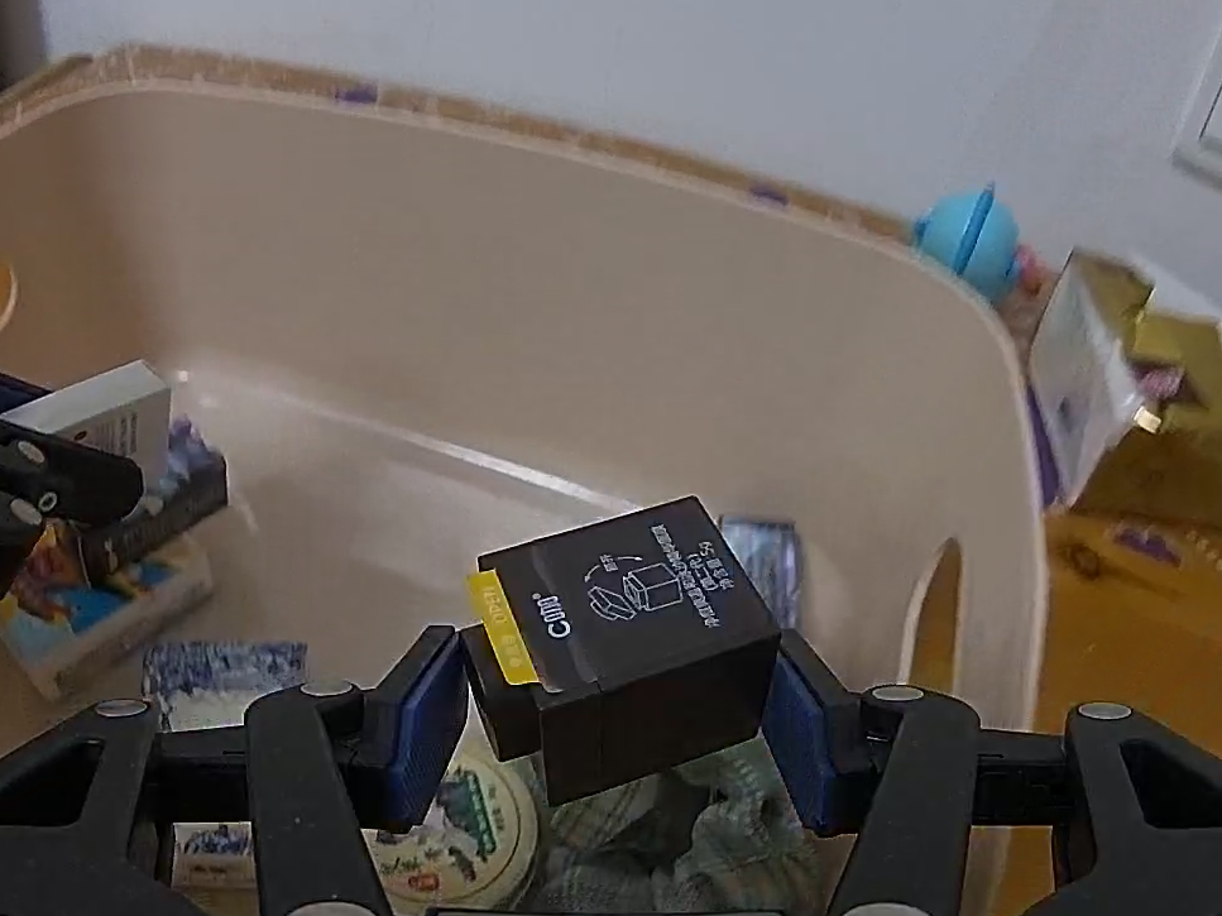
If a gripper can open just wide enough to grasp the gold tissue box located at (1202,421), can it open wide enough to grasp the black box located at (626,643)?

yes

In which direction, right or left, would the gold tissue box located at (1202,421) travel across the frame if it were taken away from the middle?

right

